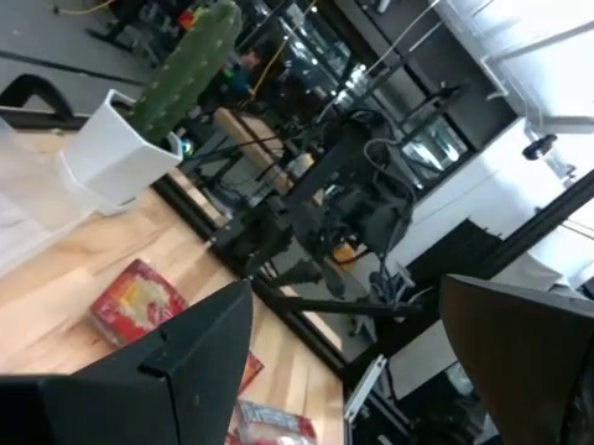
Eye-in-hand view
distance camera the spot at pixel <291, 59>
Options: 12.31 meters | 22.82 meters | 6.64 meters | 3.58 meters
Answer: 3.58 meters
Find the distance between the spot at pixel <271, 50> and the camera.
Options: 3.54 meters | 1.50 meters | 2.31 meters | 5.44 meters
Answer: 3.54 meters
Depth estimate for the spot at pixel <258, 323>, please.
Options: 0.52 meters | 0.73 meters | 0.37 meters | 0.26 meters
Answer: 0.73 meters
Depth estimate for the spot at pixel <227, 359>, please.
Options: 0.09 meters | 0.04 meters
Answer: 0.09 meters
